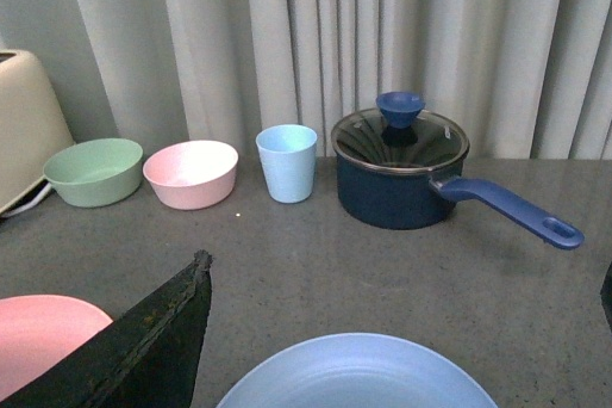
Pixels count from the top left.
(1) Please say if the pink plate at [30, 332] is on the left or right of the tool.
Solution: left
(2) Report the distance the pink plate at [30, 332] lies ahead of the fingertips along the gripper's heading. In centimetres, please.
Solution: approx. 20.4cm
(3) What is the vertical displacement of the pink plate at [30, 332] from the gripper axis in the gripper frame (centimetres)?
Solution: 25.7cm down
